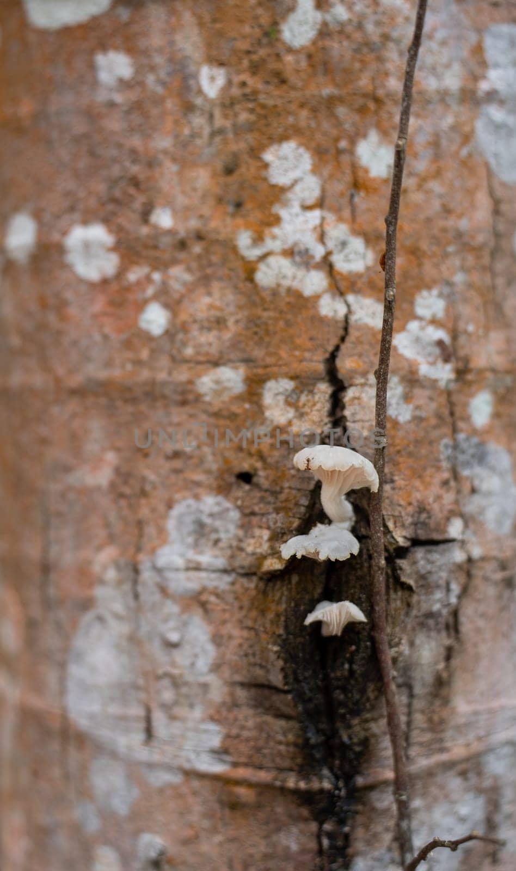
The camera is separated from the white mushroom at (x=337, y=474) by 245 mm.
The camera is separated from the cluster of white mushrooms by 254 mm.
The camera is separated from the grey lichen patch at (x=129, y=673) by 278 mm.
The camera is separated from the point at (x=370, y=335) by 266 mm.
The camera is separated from the dark crevice in bark by 258 mm.
The camera is separated from the point at (x=260, y=647) by 262 mm.
The estimated depth of the point at (x=320, y=110) from the camera is 265 mm.
The estimated depth of the point at (x=192, y=327) from the camera is 268 mm.
